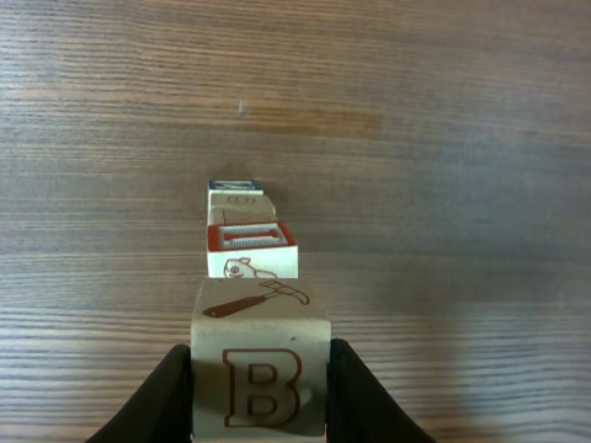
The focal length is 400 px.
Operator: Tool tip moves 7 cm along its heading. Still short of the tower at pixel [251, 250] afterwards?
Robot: nope
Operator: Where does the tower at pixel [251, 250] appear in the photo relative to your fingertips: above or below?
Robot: above
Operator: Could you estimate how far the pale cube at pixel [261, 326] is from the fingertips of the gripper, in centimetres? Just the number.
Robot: 1.3
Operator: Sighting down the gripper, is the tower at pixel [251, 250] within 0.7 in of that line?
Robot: yep
